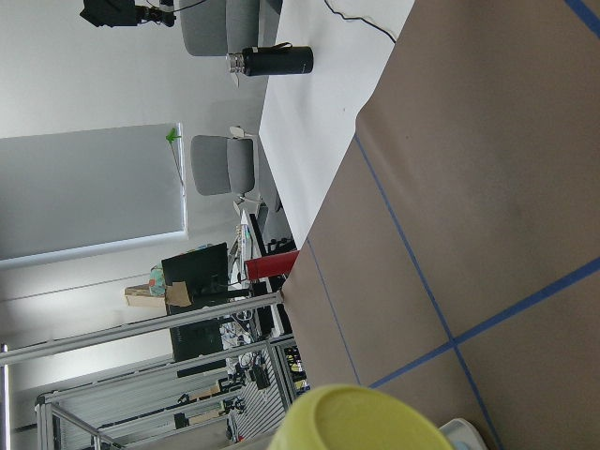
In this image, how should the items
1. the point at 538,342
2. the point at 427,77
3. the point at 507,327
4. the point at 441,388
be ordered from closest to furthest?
the point at 538,342
the point at 507,327
the point at 427,77
the point at 441,388

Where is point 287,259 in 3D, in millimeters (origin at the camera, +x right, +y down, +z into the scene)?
(-43, 111, 1347)

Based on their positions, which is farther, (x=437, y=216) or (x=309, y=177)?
(x=309, y=177)

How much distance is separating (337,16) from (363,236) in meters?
0.531

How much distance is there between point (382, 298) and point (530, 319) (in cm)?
33.7

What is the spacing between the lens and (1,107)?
2645 millimetres

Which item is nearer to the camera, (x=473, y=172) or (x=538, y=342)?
(x=538, y=342)

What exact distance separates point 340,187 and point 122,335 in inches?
33.21

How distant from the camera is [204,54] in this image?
8.158 feet

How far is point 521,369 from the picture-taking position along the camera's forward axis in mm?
510

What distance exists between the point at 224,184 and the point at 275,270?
1.898 meters

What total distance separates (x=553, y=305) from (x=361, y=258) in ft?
1.420

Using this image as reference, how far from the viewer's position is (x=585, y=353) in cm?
42.8

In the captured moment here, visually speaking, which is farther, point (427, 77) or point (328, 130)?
point (328, 130)

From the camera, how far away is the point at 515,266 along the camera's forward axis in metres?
0.495

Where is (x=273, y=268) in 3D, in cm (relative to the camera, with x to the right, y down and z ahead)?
(-8.6, 13.9, 133.6)

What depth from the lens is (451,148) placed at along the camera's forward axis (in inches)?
22.08

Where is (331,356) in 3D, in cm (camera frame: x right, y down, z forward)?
(7.8, 34.1, 111.0)

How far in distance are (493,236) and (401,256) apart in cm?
21.3

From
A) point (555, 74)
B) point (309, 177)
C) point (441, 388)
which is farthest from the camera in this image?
point (309, 177)

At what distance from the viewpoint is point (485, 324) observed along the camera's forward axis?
1.830 feet

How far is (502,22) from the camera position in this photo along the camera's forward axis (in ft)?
1.493

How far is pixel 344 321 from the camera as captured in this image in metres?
0.992
